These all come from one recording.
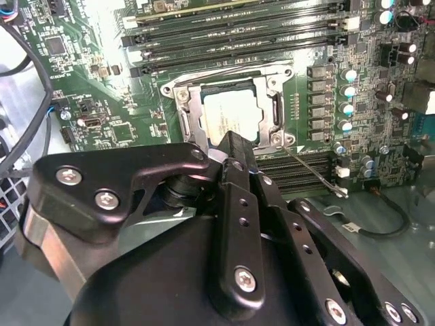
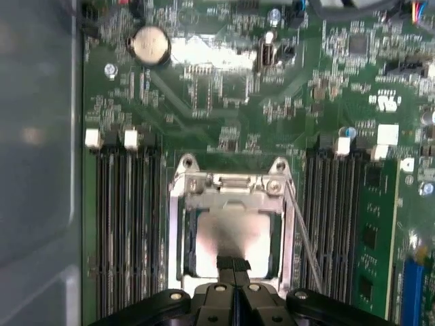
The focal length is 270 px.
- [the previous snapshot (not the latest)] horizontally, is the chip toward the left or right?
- Left.
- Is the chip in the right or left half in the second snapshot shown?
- Right.
